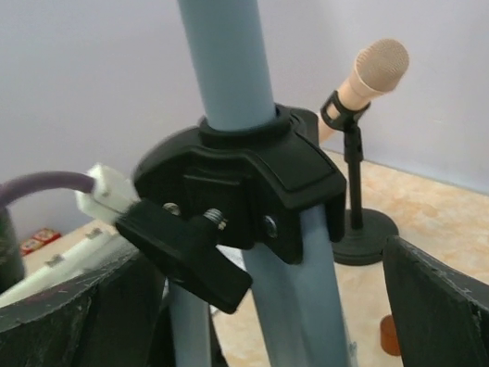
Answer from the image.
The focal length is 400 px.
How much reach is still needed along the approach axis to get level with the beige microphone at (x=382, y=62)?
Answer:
25.0 centimetres
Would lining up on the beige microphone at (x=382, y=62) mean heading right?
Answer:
yes
